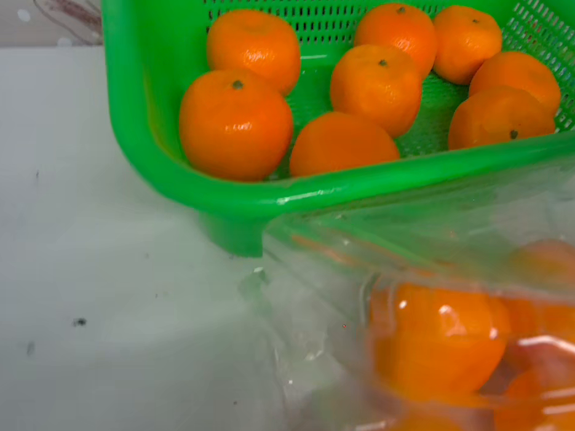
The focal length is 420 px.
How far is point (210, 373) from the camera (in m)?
0.226
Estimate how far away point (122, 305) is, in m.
0.239
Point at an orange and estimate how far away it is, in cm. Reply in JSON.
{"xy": [250, 39], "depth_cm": 30.9}
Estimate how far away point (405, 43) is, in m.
0.355
